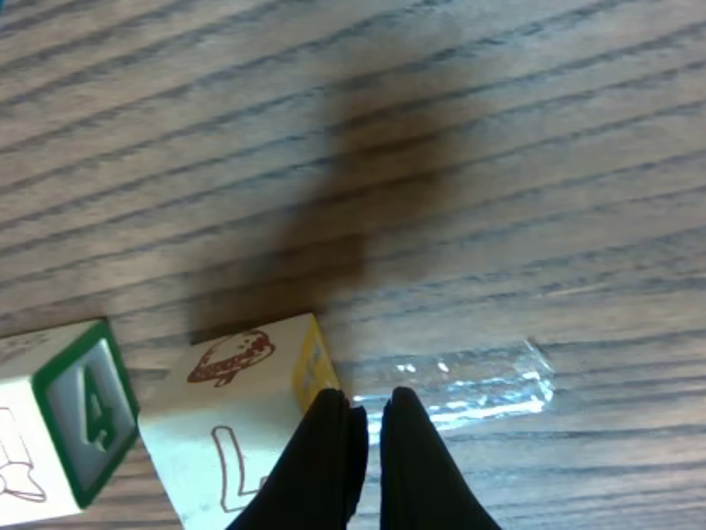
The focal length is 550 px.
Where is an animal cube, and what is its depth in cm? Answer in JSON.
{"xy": [221, 418], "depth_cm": 9.4}
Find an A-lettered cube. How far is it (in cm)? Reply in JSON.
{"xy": [14, 430], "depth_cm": 10.0}
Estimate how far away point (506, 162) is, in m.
0.112
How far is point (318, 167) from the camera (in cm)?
11.4
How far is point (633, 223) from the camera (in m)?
0.113
